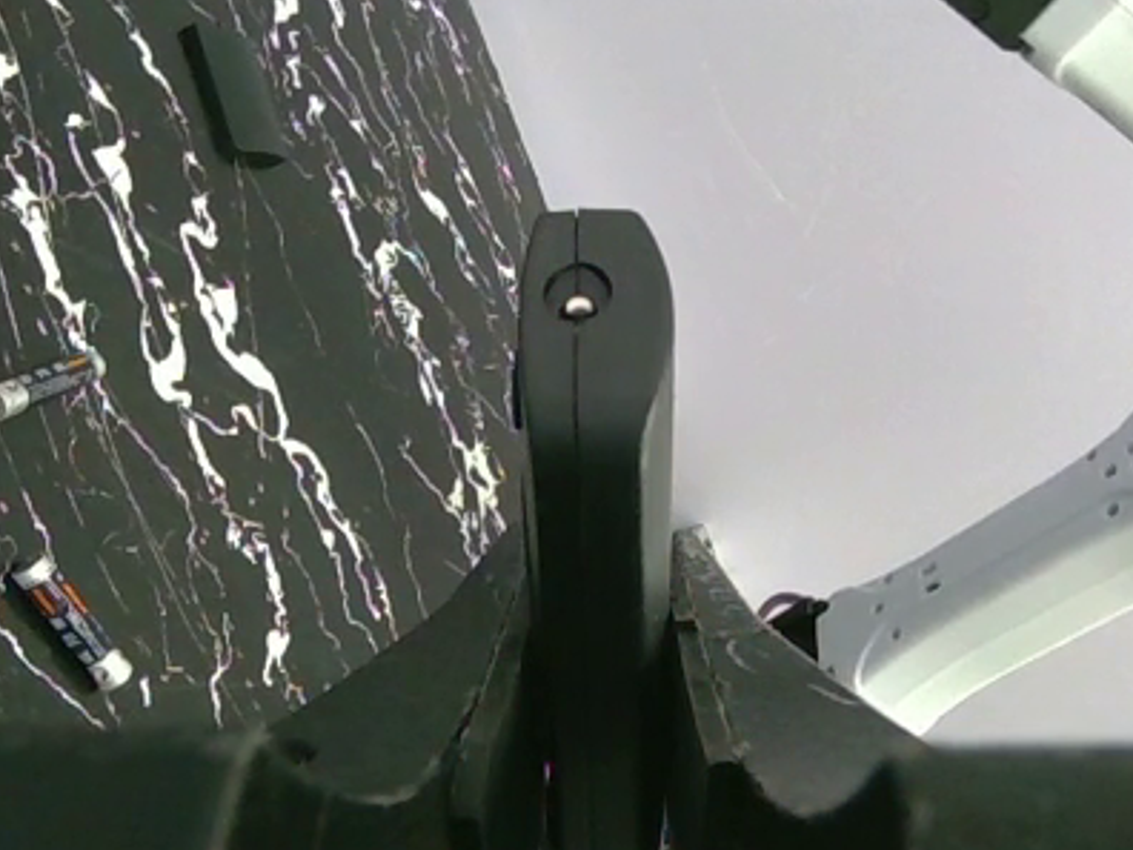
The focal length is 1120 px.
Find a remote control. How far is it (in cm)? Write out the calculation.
Position in the image: (236, 98)
Edge pixels: (213, 26), (260, 167)
Size in pixels = √((260 − 213)² + (167 − 26)²) = 149 px
True size ≈ 6.2 cm
Depth = focal length × true size ÷ size in pixels = 1120 × 6.2 ÷ 149 = 46.6 cm
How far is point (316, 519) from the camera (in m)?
0.433
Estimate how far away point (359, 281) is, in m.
0.519
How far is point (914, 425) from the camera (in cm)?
82.5
